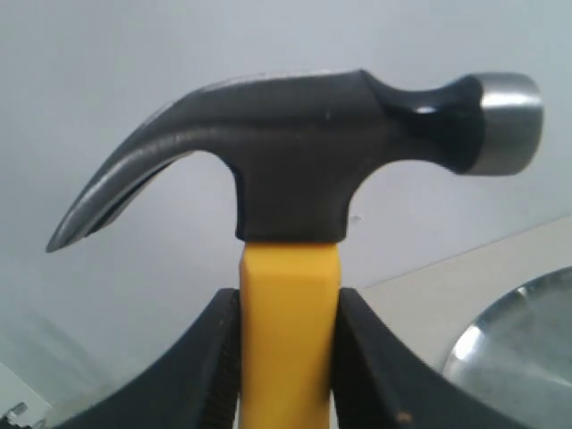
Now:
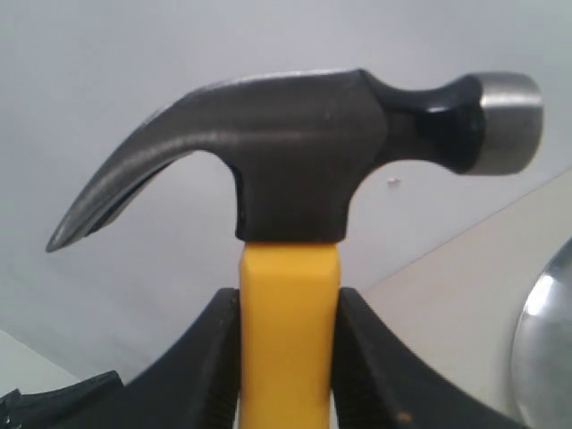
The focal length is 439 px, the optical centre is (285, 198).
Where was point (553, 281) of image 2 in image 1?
[480, 332]
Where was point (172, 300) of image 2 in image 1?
[115, 289]
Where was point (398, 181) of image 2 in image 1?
[359, 219]
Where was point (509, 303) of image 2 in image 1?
[440, 345]
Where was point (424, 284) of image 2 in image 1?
hidden
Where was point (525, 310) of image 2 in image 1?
[453, 353]
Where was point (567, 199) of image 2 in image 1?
[500, 264]
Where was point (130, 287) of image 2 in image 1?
[72, 268]
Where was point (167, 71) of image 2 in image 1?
[169, 73]
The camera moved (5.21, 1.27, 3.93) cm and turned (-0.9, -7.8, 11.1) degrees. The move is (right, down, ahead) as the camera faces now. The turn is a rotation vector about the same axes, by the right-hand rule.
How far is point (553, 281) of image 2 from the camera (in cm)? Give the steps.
In image 1: (480, 332)
Lens distortion: small
Corrected for the turn = (480, 332) rotated by (0.9, 7.8, -11.1) degrees = (579, 286)
Disparity in x = 579 - 553 = 26 px
Pixels from centre = 579 - 285 = 294 px
Depth = (focal length · move right - pixels from centre · move ahead) / disparity = (439 · 5.21 - 294 · 3.93) / 26 = (2287.19 - 1155.42) / 26 = 1131.77 / 26 = 43.5 cm
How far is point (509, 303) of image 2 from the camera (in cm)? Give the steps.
In image 1: (440, 345)
Lens distortion: small
Corrected for the turn = (440, 345) rotated by (0.9, 7.8, -11.1) degrees = (537, 306)
Disparity in x = 537 - 509 = 28 px
Pixels from centre = 537 - 285 = 252 px
Depth = (focal length · move right - pixels from centre · move ahead) / disparity = (439 · 5.21 - 252 · 3.93) / 28 = (2287.19 - 990.36) / 28 = 1296.83 / 28 = 46.3 cm
